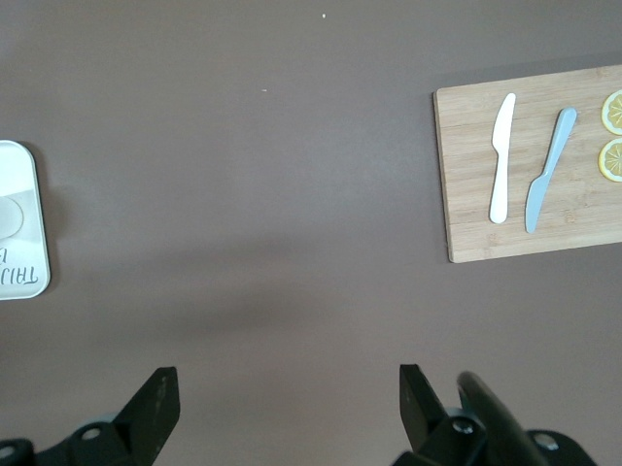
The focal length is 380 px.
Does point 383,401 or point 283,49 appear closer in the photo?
point 283,49

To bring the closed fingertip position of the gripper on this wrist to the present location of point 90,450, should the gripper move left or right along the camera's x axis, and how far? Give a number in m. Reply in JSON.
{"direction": "left", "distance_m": 0.047}

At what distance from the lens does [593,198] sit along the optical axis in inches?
20.22

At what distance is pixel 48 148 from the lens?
51.8 cm

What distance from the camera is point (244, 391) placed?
1.808ft

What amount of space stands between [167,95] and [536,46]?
50.8cm

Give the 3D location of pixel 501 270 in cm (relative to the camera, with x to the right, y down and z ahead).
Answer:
(26.8, 5.1, 53.5)

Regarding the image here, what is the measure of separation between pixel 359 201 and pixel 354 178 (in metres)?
0.03

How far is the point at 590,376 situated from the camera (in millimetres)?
549

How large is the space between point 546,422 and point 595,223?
302 mm

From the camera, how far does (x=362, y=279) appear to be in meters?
0.54

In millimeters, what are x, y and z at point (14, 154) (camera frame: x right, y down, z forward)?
(-414, -111, 515)

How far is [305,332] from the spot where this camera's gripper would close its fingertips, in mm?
388

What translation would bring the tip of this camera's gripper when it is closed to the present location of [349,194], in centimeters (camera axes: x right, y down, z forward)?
(6.1, -11.6, 36.1)

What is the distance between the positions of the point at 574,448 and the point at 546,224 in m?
0.50

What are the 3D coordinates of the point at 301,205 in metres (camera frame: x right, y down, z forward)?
(-0.016, -0.041, 0.526)

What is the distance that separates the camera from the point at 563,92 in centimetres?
49.9

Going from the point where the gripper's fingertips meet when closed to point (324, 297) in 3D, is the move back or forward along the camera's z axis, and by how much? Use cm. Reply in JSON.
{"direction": "forward", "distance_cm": 37.5}

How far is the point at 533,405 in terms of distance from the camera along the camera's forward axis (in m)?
0.55

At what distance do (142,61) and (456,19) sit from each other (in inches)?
16.92

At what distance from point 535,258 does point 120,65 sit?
640 mm

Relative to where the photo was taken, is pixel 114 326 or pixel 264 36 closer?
pixel 264 36

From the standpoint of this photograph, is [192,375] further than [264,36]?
Yes

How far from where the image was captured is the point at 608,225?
518 mm

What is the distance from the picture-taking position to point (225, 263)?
53.4 cm
